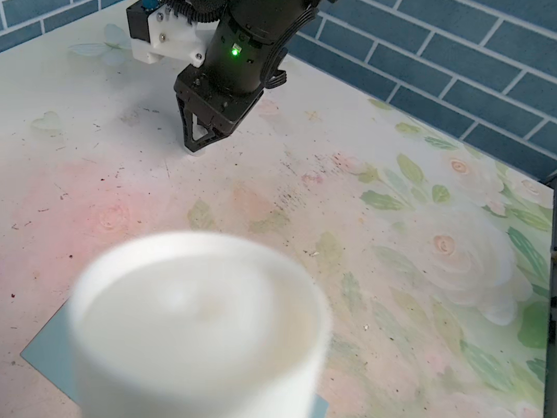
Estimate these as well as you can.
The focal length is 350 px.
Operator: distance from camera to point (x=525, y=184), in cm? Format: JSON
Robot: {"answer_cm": 60.2}
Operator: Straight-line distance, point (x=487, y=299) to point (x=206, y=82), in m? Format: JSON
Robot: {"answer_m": 0.358}
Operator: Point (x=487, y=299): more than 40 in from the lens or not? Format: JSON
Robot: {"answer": false}
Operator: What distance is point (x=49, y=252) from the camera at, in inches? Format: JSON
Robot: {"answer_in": 11.1}
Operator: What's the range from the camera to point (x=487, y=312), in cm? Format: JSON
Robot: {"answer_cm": 42.8}
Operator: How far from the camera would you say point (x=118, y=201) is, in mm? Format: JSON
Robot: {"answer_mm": 343}
